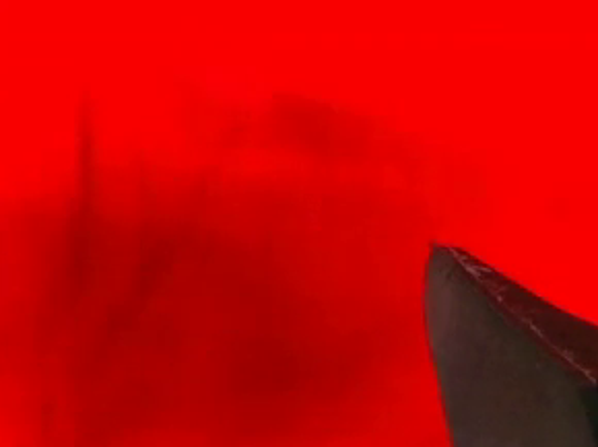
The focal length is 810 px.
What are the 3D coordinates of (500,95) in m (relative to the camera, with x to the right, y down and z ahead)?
(0.059, -0.038, 0.244)

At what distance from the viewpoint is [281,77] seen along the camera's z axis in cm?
24.1

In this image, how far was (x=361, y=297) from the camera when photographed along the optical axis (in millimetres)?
257

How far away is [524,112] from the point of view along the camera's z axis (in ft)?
0.806

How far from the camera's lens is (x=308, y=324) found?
259mm

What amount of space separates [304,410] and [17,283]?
0.101 meters

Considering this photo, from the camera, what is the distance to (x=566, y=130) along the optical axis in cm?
24.7

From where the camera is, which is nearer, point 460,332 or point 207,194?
point 460,332

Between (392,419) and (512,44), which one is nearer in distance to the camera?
(512,44)

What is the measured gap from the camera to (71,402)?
26.3cm

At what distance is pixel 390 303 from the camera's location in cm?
25.7

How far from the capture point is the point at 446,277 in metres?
0.139

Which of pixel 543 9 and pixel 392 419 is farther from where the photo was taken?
pixel 392 419

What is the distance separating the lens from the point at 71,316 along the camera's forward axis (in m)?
0.255

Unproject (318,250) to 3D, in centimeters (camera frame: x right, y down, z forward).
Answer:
(0.6, 0.8, 25.4)

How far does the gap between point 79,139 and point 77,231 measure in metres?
0.029

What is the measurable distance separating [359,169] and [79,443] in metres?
0.129

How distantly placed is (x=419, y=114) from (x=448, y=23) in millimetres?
28

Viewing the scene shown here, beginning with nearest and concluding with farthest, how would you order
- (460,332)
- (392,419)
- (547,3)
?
(460,332) < (547,3) < (392,419)

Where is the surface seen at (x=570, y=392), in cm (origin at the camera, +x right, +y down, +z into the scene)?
(2.8, 1.8, 8.9)

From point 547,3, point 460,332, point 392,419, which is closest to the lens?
point 460,332

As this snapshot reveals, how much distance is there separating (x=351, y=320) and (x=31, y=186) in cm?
10.8

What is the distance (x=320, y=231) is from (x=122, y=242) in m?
0.062
